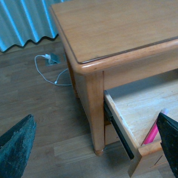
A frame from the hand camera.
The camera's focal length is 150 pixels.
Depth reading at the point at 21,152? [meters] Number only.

0.078

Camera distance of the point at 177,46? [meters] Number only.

0.297

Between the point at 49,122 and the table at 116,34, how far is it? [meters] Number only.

0.623

